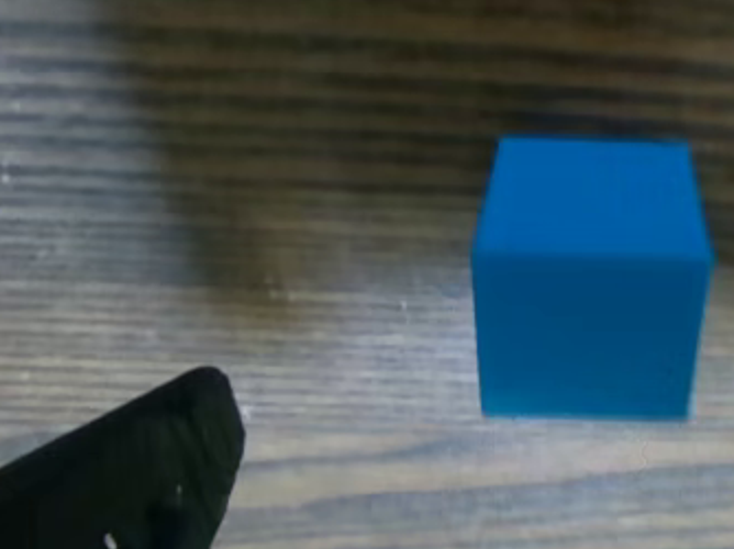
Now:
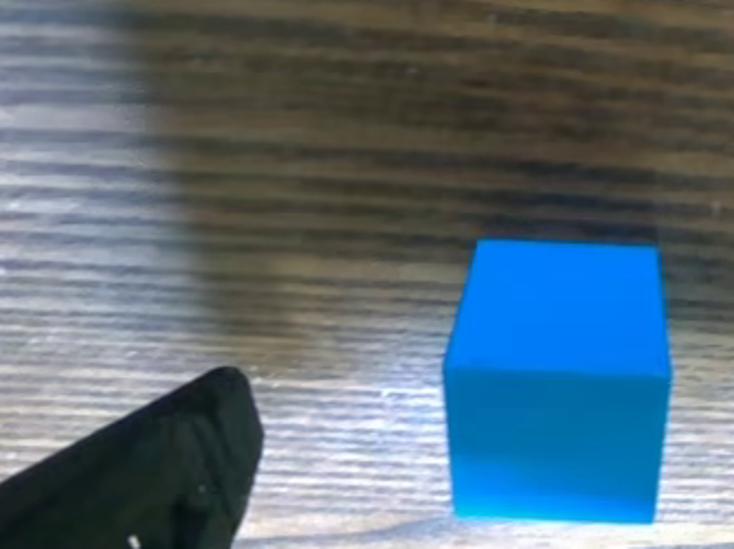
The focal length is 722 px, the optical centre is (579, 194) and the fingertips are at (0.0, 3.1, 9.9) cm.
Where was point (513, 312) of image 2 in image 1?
[542, 204]
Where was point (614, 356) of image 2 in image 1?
[649, 244]
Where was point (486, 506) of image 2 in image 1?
[518, 401]
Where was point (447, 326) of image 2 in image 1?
[468, 231]
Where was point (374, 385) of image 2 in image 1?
[394, 297]
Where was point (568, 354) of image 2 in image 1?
[602, 240]
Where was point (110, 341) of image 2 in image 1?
[123, 254]
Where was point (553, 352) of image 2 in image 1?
[587, 238]
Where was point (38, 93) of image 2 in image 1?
out of view
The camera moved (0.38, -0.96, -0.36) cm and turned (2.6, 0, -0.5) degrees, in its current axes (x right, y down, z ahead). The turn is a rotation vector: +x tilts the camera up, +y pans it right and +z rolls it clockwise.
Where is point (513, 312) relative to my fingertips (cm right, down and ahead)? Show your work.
Match in image 1: (542, 204)
Lens distortion: small
Without the rotation = (542, 204) rotated by (-2.6, 0, 0.5) degrees = (542, 236)
Parallax in y = 236 − 312 = -76 px
Pixels from centre = 236 − 194 = 42 px
Depth = (focal length × move down − pixels from centre × move ahead) / parallax = (722 × (-0.96) − 42 × (-0.36)) / (-76) = (-693.12 − (-15.12)) / (-76) = -678 / (-76) = 8.9 cm
Right of the camera = (x − centre x) × depth / focal length = (513 − 579) × 8.9 / 722 = -0.8 cm
Down from the camera = (y − centre y) × depth / focal length = (312 − 194) × 8.9 / 722 = 1.5 cm
Offset = (right, down, depth) − fingertips = (-0.8, 1.5, 8.9) − (0.0, 3.1, 9.9) = (-0.8, -1.6, -1.0) cm
Is that point where the fingertips would close? no
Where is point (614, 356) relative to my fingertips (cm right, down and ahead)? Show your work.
Match in image 1: (649, 244)
Lens distortion: small
Without the rotation = (649, 244) rotated by (-2.6, 0, 0.5) degrees = (649, 278)
Parallax in y = 278 − 356 = -78 px
Pixels from centre = 278 − 194 = 84 px
Depth = (focal length × move down − pixels from centre × move ahead) / parallax = (722 × (-0.96) − 84 × (-0.36)) / (-78) = (-693.12 − (-30.24)) / (-78) = -662.88 / (-78) = 8.5 cm
Right of the camera = (x − centre x) × depth / focal length = (614 − 579) × 8.5 / 722 = 0.4 cm
Down from the camera = (y − centre y) × depth / focal length = (356 − 194) × 8.5 / 722 = 1.9 cm
Offset = (right, down, depth) − fingertips = (0.4, 1.9, 8.5) − (0.0, 3.1, 9.9) = (0.4, -1.2, -1.4) cm
Is that point where the fingertips would close? maybe
